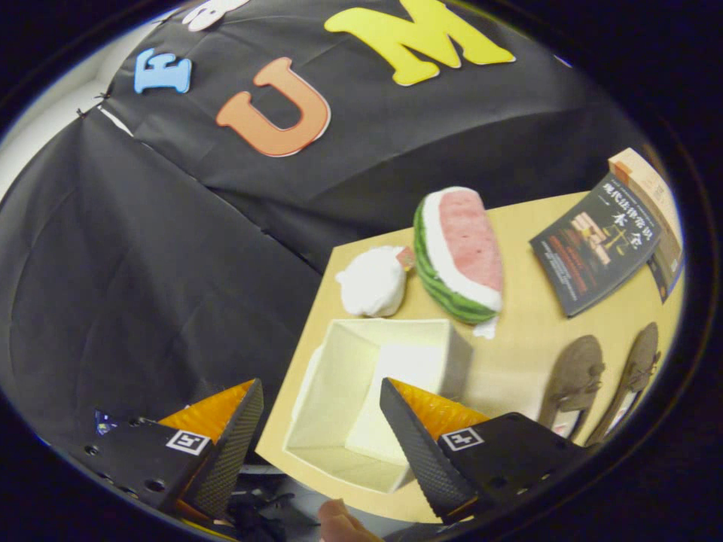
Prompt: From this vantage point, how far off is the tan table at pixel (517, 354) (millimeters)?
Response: Around 304 millimeters.

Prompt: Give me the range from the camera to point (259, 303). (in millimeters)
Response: Around 891 millimeters.

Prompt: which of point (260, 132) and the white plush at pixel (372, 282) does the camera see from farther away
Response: Point (260, 132).

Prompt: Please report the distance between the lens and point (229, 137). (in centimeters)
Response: Around 57.3 centimeters.

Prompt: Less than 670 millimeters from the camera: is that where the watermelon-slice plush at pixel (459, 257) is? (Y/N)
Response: Y.

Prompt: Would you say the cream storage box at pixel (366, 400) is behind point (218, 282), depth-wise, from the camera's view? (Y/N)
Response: N.

